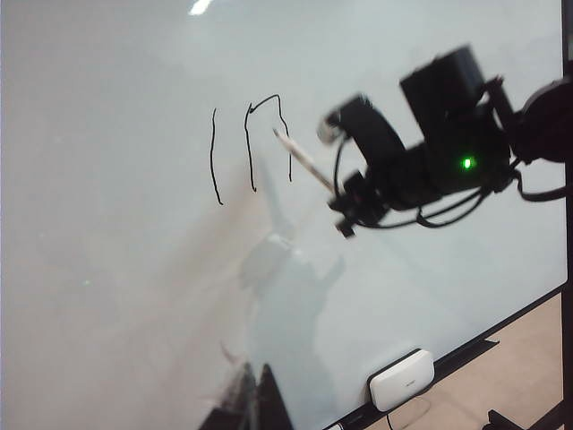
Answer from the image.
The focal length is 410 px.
- Looking at the gripper, is the whiteboard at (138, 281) off to its left or its right? Answer in a sentence.
- Relative to my fingers, the whiteboard is on my left.
- What's the camera's distance to the whiteboard? I need it in centimeters. Tell me briefly.
- From the lens, the whiteboard is about 49.4 cm away.
